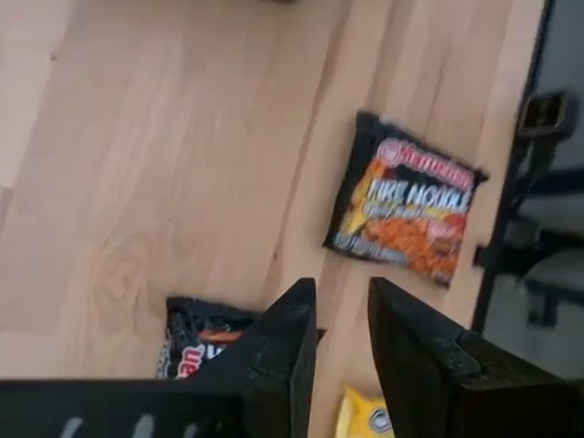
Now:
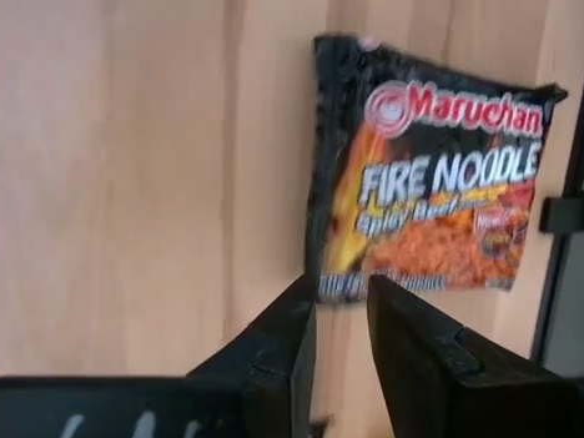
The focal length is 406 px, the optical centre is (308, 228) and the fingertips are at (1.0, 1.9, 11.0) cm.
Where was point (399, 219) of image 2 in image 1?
[387, 212]
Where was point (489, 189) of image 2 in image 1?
[439, 211]
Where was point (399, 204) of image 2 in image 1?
[388, 203]
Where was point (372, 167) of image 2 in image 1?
[376, 179]
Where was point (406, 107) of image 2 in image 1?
[398, 153]
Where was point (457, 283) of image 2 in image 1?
[415, 265]
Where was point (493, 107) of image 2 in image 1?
[445, 165]
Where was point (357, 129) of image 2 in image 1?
[371, 159]
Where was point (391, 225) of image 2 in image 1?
[381, 214]
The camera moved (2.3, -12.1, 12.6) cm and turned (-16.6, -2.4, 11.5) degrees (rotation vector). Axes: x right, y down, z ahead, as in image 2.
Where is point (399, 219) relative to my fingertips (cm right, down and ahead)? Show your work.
Match in image 1: (387, 212)
Lens distortion: small
With the camera's turn undone = (387, 212) rotated by (16.6, 2.4, -11.5) degrees = (393, 71)
Parallax in y = 71 - 219 = -148 px
Pixels from centre = 71 - 228 = -157 px
Depth = (focal length * move down - pixels from centre * move ahead) / parallax = (406 * (-12.1) - (-157) * 12.6) / (-148) = (-4912.6 - (-1978.2)) / (-148) = -2934.4 / (-148) = 19.8 cm
Right of the camera = (x - centre x) * depth / focal length = (399 - 308) * 19.8 / 406 = 4.4 cm
Down from the camera = (y - centre y) * depth / focal length = (219 - 228) * 19.8 / 406 = -0.4 cm
From the fingertips = (right, down, depth) - fingertips = (4.4, -0.4, 19.8) - (1.0, 1.9, 11.0) = (3.4, -2.3, 8.8) cm
Would closing now pinch that exact spot? no
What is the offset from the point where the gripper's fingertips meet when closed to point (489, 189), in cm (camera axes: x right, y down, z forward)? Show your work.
Match in image 1: (439, 211)
Lens distortion: small
With the camera's turn undone = (439, 211) rotated by (16.6, 2.4, -11.5) degrees = (449, 57)
Parallax in y = 57 - 189 = -132 px
Pixels from centre = 57 - 228 = -171 px
Depth = (focal length * move down - pixels from centre * move ahead) / parallax = (406 * (-12.1) - (-171) * 12.6) / (-132) = (-4912.6 - (-2154.6)) / (-132) = -2758 / (-132) = 20.9 cm
Right of the camera = (x - centre x) * depth / focal length = (489 - 308) * 20.9 / 406 = 9.3 cm
Down from the camera = (y - centre y) * depth / focal length = (189 - 228) * 20.9 / 406 = -2.0 cm
From the fingertips = (right, down, depth) - fingertips = (9.3, -2.0, 20.9) - (1.0, 1.9, 11.0) = (8.3, -3.9, 9.9) cm
Would closing now pinch that exact spot? no
